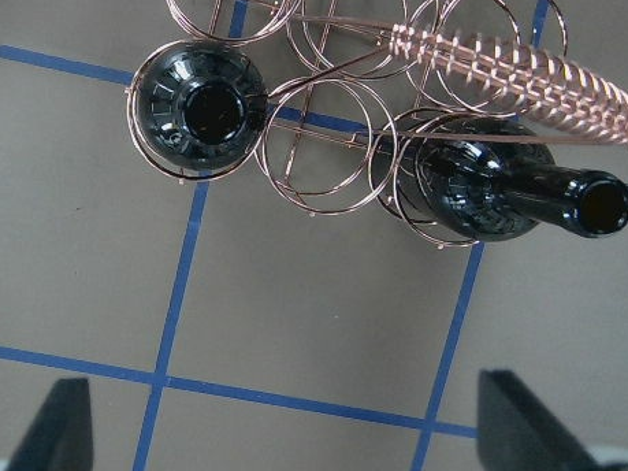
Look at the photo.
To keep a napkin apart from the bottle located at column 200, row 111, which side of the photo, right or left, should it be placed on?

right

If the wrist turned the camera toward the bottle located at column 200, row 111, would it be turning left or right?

left

